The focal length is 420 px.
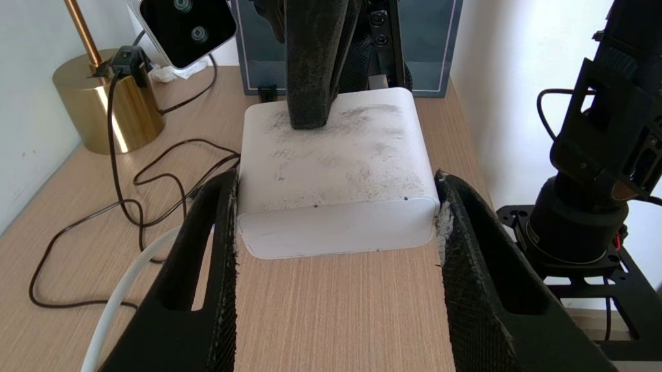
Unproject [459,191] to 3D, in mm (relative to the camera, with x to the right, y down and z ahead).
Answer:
(35, 2, 121)

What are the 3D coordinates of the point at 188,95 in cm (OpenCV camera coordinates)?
(-25.6, -16.3, 75.2)

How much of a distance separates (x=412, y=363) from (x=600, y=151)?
0.884 ft

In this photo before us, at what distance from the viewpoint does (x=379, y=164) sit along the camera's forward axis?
12.7 cm

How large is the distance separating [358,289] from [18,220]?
0.41 metres

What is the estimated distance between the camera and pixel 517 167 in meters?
0.88

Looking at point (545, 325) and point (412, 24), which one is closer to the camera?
point (545, 325)

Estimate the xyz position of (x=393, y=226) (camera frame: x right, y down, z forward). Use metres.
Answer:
(0.019, 0.012, 0.128)

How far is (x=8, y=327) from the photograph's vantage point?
1.308 feet

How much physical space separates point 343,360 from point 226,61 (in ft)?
2.08

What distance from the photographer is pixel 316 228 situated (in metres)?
0.13

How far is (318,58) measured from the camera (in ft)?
0.42

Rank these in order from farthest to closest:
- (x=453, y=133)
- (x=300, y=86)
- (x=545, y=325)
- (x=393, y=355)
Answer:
(x=453, y=133), (x=393, y=355), (x=300, y=86), (x=545, y=325)

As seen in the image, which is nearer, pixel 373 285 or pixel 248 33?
pixel 373 285

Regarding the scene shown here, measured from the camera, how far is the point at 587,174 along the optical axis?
439mm

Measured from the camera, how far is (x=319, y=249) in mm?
137

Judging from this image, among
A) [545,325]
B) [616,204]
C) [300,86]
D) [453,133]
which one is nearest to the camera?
[545,325]

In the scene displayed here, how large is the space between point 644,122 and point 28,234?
659 millimetres

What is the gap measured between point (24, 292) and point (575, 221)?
59.5 cm

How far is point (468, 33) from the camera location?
2.358 feet

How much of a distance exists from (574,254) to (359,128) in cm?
44.0

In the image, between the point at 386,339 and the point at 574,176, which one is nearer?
the point at 386,339

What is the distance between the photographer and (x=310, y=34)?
0.427 ft
